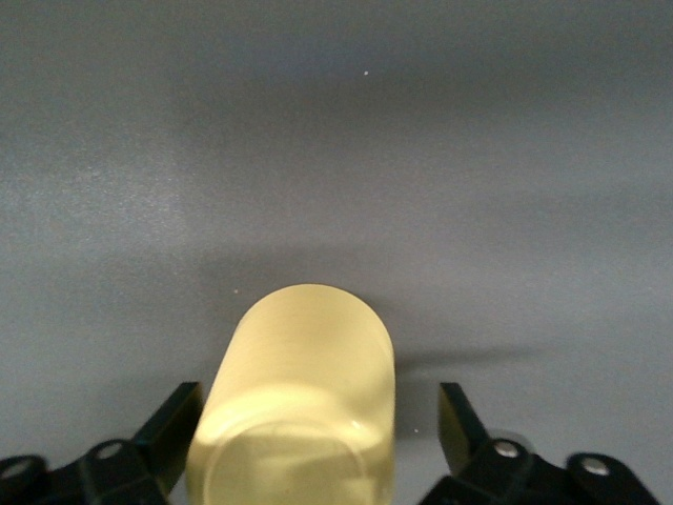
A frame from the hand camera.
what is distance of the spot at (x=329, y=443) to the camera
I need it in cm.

10.0

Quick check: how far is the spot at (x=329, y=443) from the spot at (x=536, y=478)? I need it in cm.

5.1

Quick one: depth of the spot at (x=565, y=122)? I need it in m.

0.170

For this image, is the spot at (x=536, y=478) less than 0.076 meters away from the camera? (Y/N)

N

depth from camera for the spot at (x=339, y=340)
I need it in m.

0.135

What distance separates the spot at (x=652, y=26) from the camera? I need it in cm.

16.5

